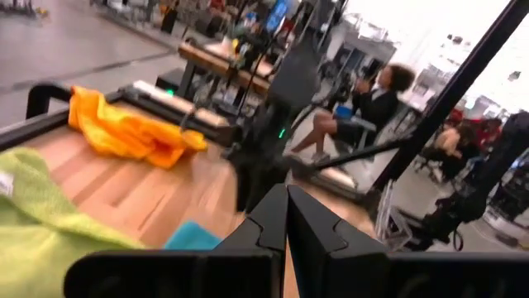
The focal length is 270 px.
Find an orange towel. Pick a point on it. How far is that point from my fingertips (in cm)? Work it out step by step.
Where the fingertips would meet: pixel (291, 197), depth: about 11.0 cm
Orange towel: pixel (126, 135), depth: about 49.3 cm
Forward = object depth - fingertip depth = 49.3 - 11.0 = 38.3 cm
Right of the fingertips: about -26.9 cm
Down from the fingertips: about -4.8 cm
Total distance = sqrt(forward^2 + right^2 + down^2) = sqrt(38.3^2 + (-26.9)^2 + (-4.8)^2) = 47.0 cm
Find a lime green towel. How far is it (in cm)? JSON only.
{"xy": [50, 235], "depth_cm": 29.3}
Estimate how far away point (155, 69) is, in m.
3.516
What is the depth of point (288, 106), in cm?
37.6
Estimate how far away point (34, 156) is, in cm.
35.7
